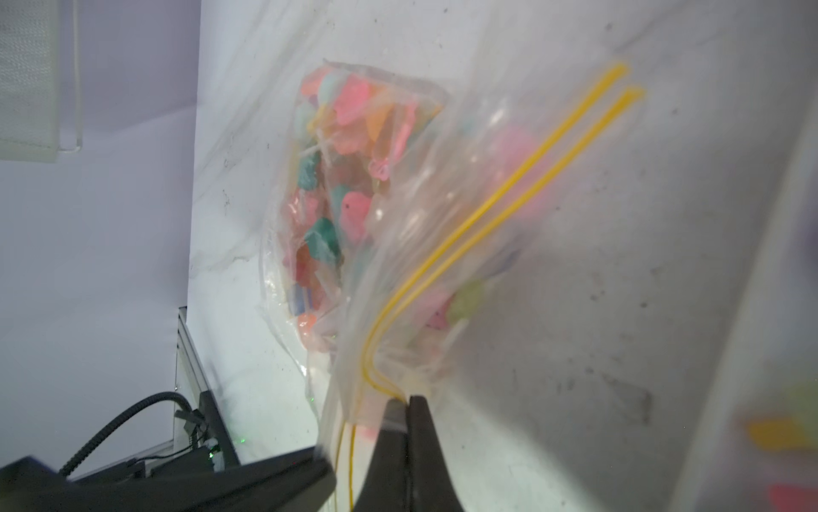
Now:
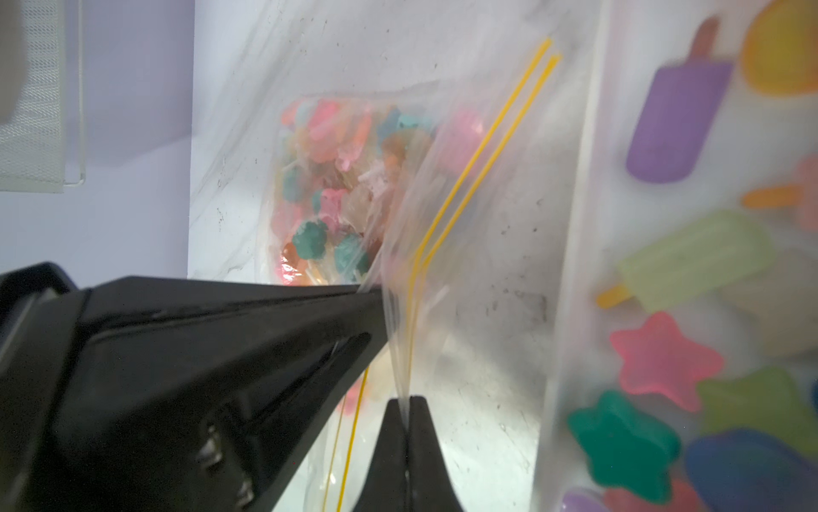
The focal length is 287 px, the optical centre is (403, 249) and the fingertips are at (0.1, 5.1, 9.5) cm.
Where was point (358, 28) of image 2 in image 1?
[403, 4]
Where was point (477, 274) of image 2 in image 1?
[549, 340]
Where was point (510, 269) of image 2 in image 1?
[599, 345]
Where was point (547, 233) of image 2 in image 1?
[662, 313]
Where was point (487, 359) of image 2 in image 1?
[551, 449]
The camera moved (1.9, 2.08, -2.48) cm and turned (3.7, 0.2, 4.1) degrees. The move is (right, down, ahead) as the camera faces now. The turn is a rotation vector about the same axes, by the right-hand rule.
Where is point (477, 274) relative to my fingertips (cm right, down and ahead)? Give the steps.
Same point in image 1: (549, 340)
Lens distortion: small
Without the rotation = (549, 340) rotated by (-3.7, -0.2, -4.1) degrees = (558, 350)
Disparity in x = 558 − 477 = 81 px
Pixels from centre = 558 − 403 = 155 px
Depth = (focal length × move right − pixels from centre × move ahead) ÷ disparity = (287 × 1.9 − 155 × (-2.48)) ÷ 81 = (545.3 − (-384.4)) ÷ 81 = 929.7 ÷ 81 = 11.5 cm
Right of the camera = (x − centre x) × depth ÷ focal length = (477 − 403) × 11.5 ÷ 287 = 3.0 cm
Down from the camera = (y − centre y) × depth ÷ focal length = (274 − 249) × 11.5 ÷ 287 = 1.0 cm
From the fingertips = (right, down, depth) − fingertips = (3.0, 1.0, 11.5) − (0.1, 5.1, 9.5) = (2.9, -4.1, 2.0) cm
Would the fingertips close on that exact spot? no
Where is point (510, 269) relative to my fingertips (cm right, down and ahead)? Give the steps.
Same point in image 1: (599, 345)
Lens distortion: small
Without the rotation = (599, 345) rotated by (-3.7, -0.2, -4.1) degrees = (609, 351)
Disparity in x = 609 − 510 = 99 px
Pixels from centre = 609 − 403 = 206 px
Depth = (focal length × move right − pixels from centre × move ahead) ÷ disparity = (287 × 1.9 − 206 × (-2.48)) ÷ 99 = (545.3 − (-510.88)) ÷ 99 = 1056.18 ÷ 99 = 10.7 cm
Right of the camera = (x − centre x) × depth ÷ focal length = (510 − 403) × 10.7 ÷ 287 = 4.0 cm
Down from the camera = (y − centre y) × depth ÷ focal length = (269 − 249) × 10.7 ÷ 287 = 0.7 cm
From the fingertips = (right, down, depth) − fingertips = (4.0, 0.7, 10.7) − (0.1, 5.1, 9.5) = (3.9, -4.4, 1.2) cm
Would the fingertips close on that exact spot? no
